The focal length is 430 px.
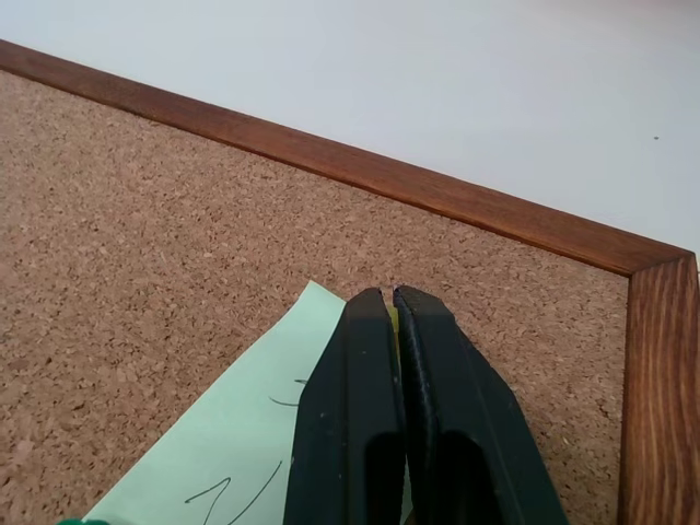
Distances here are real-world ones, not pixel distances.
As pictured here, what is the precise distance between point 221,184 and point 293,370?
0.240 ft

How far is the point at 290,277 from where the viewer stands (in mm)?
120

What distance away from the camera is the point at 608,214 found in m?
0.156

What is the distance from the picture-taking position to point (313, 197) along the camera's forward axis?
14.1 centimetres

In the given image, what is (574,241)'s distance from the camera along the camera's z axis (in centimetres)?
13.0

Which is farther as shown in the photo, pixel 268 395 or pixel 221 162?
pixel 221 162

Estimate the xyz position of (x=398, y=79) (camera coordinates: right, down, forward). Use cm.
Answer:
(2.8, -9.3, 21.2)

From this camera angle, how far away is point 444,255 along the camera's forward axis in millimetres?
127

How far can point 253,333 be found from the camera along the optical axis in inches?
4.27

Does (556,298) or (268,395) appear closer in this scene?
(268,395)

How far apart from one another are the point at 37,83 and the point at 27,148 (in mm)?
48

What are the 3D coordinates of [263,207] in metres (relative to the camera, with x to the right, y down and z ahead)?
(-0.026, -0.019, 0.138)

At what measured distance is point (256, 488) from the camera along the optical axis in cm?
8.5

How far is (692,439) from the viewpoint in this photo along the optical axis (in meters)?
0.093

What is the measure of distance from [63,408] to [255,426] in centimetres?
4.3

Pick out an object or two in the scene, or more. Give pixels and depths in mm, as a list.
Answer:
- pale green rectangular paper note (235,439): 91 mm

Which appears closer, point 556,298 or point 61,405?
point 61,405

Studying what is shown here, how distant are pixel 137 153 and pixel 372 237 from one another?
0.091 meters
